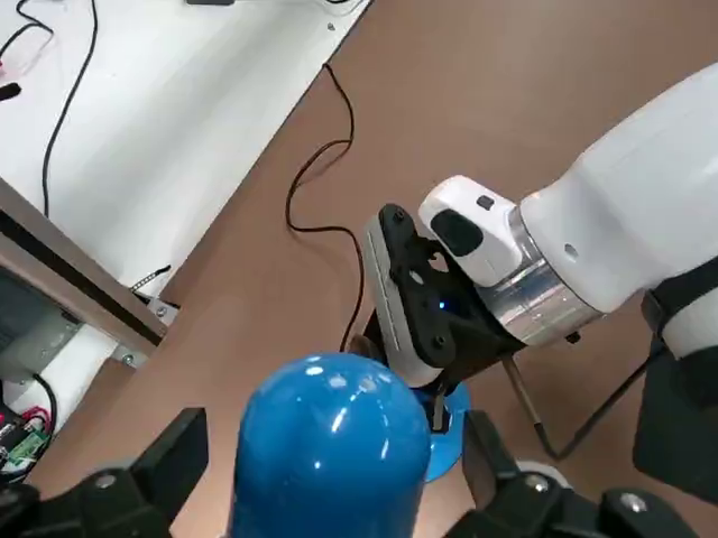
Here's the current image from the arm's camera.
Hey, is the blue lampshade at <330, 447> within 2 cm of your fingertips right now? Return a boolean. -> false
